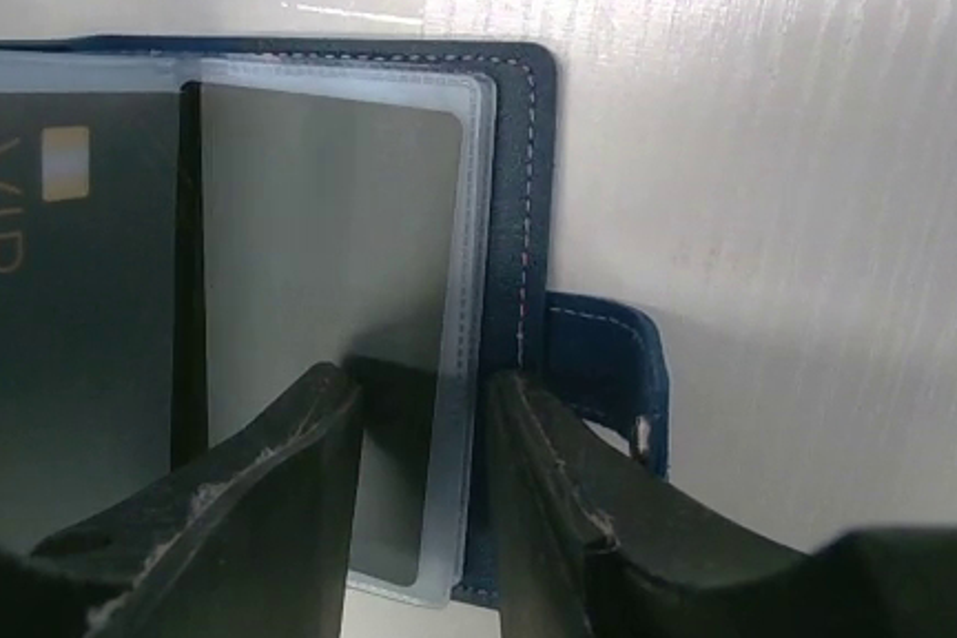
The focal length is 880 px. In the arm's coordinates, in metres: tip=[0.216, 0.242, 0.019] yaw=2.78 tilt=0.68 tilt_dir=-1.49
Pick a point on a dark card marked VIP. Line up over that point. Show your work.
Dark card marked VIP: at (43, 313)
Going straight down, the gripper lands at: (428, 380)
Error right in the image ≈ -0.050 m
Error up in the image ≈ 0.017 m
Image right, in the arm's axes = (cos(yaw), sin(yaw)) = (cos(2.78), sin(2.78)) = (-0.935, 0.354)
Image up, in the arm's axes = (-sin(yaw), cos(yaw)) = (-0.354, -0.935)
Move = error right × image right + error up × image up = -0.050 × (-0.935, 0.354) + 0.017 × (-0.354, -0.935) = (0.041, -0.034) m
Target = tip + move = (0.216, 0.242) + (0.041, -0.034) = (0.257, 0.208) m
Distance to move = √(0.041² + (-0.034)²) = 0.053 m
Lined up before the move (within 0.02 m)? 0.053 ≥ 0.02, so no
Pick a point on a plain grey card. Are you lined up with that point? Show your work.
Plain grey card: at (331, 244)
Going straight down, the gripper lands at: (428, 380)
Error right in the image ≈ -0.018 m
Error up in the image ≈ 0.023 m
Image right, in the arm's axes = (cos(yaw), sin(yaw)) = (cos(2.78), sin(2.78)) = (-0.935, 0.354)
Image up, in the arm's axes = (-sin(yaw), cos(yaw)) = (-0.354, -0.935)
Move = error right × image right + error up × image up = -0.018 × (-0.935, 0.354) + 0.023 × (-0.354, -0.935) = (0.009, -0.028) m
Target = tip + move = (0.216, 0.242) + (0.009, -0.028) = (0.225, 0.214) m
Distance to move = √(0.009² + (-0.028)²) = 0.029 m
Lined up (within 0.02 m)? 0.029 ≥ 0.02, so no
